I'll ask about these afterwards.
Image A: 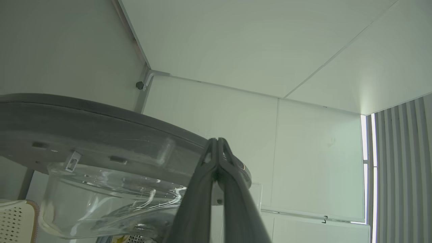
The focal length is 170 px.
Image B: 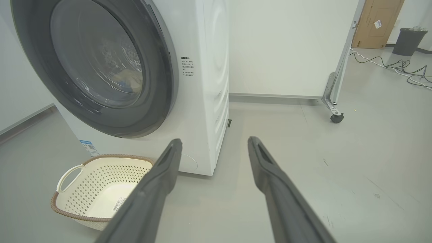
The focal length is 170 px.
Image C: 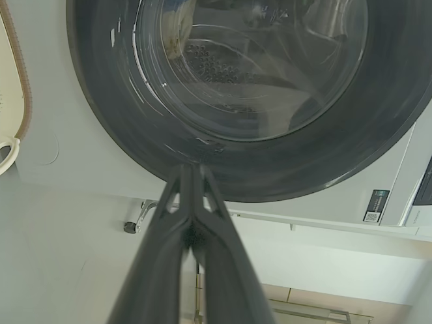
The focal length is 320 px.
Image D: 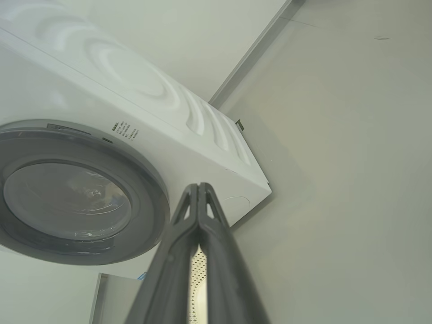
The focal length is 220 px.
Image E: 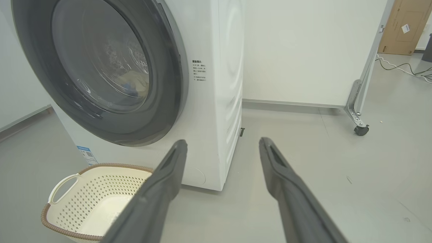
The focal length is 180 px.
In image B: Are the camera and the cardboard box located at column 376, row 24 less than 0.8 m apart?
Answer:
no
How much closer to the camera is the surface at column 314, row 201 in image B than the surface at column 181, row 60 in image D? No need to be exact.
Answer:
0.30 m
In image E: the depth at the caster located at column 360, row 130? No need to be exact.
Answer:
0.87 m
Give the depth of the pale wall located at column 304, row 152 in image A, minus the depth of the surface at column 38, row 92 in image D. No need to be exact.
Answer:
0.93 m
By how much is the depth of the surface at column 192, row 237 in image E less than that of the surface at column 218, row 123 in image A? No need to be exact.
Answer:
0.69 m
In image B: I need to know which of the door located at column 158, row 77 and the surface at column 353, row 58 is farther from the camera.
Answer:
the surface at column 353, row 58
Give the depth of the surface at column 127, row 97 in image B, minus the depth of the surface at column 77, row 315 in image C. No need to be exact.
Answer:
-0.47 m
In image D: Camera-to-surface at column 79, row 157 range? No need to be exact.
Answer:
0.34 m
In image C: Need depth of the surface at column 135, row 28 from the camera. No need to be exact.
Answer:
0.43 m
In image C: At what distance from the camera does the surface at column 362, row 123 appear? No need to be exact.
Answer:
0.44 m
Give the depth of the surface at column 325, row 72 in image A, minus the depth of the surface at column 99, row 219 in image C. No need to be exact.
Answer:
-0.21 m
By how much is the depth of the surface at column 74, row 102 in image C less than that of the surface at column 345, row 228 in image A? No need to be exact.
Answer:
0.62 m
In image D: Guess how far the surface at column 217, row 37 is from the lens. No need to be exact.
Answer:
0.84 m
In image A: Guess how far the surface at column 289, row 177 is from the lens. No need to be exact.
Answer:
1.17 m
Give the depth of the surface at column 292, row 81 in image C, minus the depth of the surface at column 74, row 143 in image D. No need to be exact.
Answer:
0.16 m
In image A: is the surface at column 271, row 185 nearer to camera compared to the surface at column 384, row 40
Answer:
no
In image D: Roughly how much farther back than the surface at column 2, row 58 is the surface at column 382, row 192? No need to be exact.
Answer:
0.13 m
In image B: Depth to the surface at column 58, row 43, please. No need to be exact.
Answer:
0.47 m
